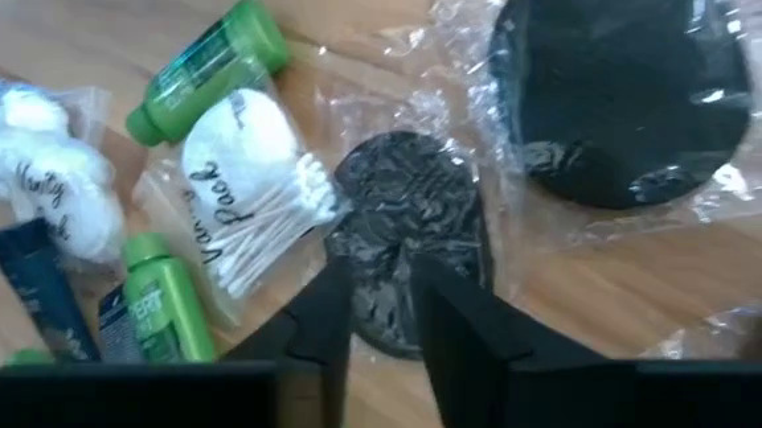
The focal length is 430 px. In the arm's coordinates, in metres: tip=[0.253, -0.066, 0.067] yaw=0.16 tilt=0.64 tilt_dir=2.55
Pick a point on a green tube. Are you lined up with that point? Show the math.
Green tube: pixel (208, 66)
Spot straight below the gripper: (459, 253)
Gap right in the image ≈ -0.112 m
Gap up in the image ≈ 0.087 m
Image right, in the arm's axes = (cos(yaw), sin(yaw)) = (cos(0.16), sin(0.16)) = (0.987, 0.159)
Image up, in the arm's axes = (-sin(yaw), cos(yaw)) = (-0.159, 0.987)
Move = gap right * image right + gap up * image up = -0.112 * (0.987, 0.159) + 0.087 * (-0.159, 0.987) = (-0.124, 0.068) m
Target = tip + move = (0.253, -0.066) + (-0.124, 0.068) = (0.129, 0.002) m
Length of the move = sqrt((-0.124)^2 + 0.068^2) = 0.141 m
Lined up (within 0.02 m)? 0.141 >= 0.02, so no
